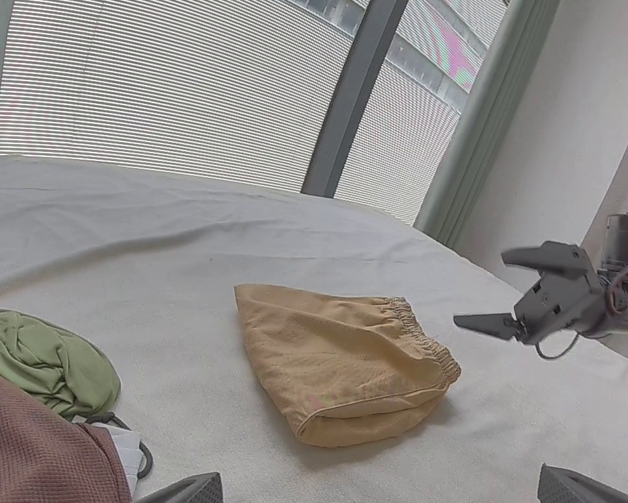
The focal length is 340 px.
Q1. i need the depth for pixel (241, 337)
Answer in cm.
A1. 39.2 cm

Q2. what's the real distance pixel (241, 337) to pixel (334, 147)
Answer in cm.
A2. 130.5 cm

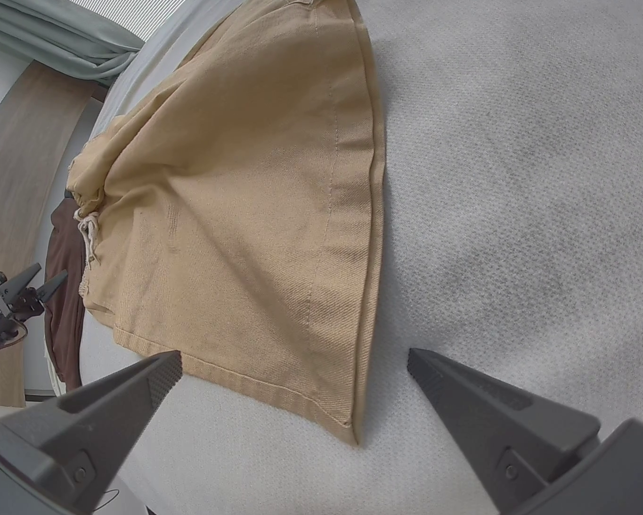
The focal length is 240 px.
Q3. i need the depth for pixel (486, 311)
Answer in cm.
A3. 7.6 cm

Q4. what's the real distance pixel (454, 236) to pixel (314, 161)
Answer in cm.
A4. 7.4 cm

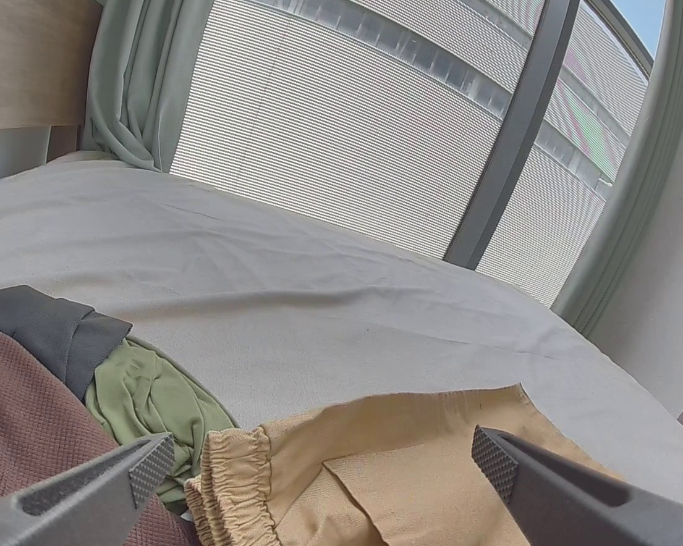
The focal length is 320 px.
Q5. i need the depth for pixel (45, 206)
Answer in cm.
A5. 40.8 cm

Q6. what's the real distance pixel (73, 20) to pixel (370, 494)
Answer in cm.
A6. 114.6 cm

